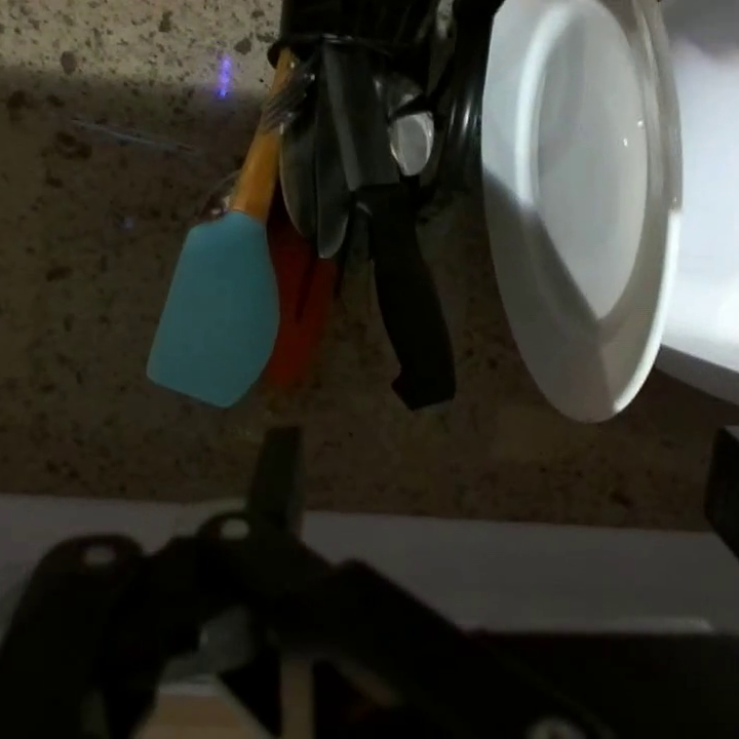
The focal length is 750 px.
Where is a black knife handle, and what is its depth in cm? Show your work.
Pixel: (414, 298)
Edges: (392, 198), (429, 408)
Apparent size = sqrt((429 - 392)^2 + (408 - 198)^2) = 213 px
Actual size: about 10.7 cm
Distance from the camera = focal length * actual size / apparent size = 750 * 10.7 / 213 = 37.7 cm
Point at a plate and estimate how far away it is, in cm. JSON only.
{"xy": [589, 163], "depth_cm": 34.1}
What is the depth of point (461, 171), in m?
0.319
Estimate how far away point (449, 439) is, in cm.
49.2
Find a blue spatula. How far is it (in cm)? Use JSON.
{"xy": [218, 308], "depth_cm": 35.7}
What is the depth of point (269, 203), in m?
0.387
